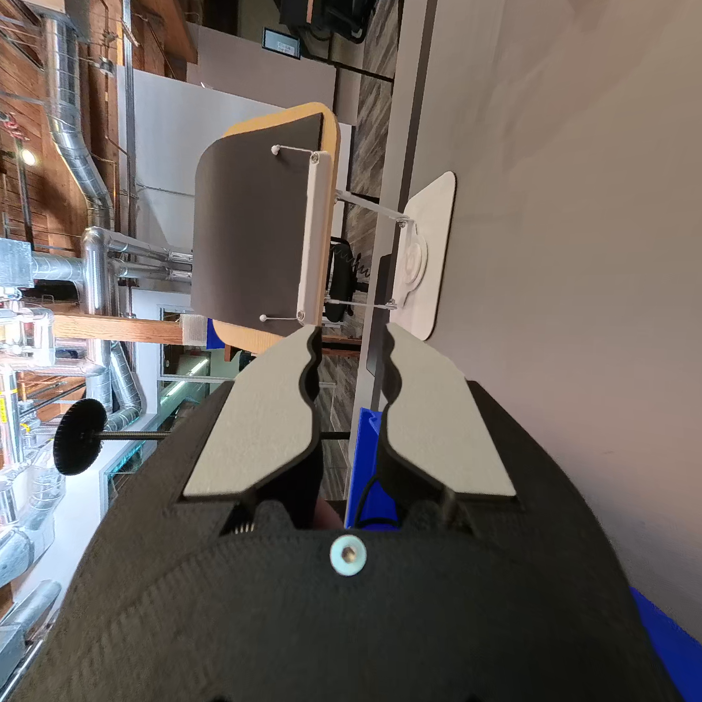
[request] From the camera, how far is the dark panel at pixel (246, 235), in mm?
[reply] 456 mm from the camera.
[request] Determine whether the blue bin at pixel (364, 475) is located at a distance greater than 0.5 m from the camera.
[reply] no
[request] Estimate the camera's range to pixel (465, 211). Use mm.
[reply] 349 mm or so.
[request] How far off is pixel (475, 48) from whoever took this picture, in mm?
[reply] 352 mm.
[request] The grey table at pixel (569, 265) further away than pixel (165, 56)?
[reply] no
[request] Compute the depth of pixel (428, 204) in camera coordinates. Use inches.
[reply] Estimated at 17.2 in.
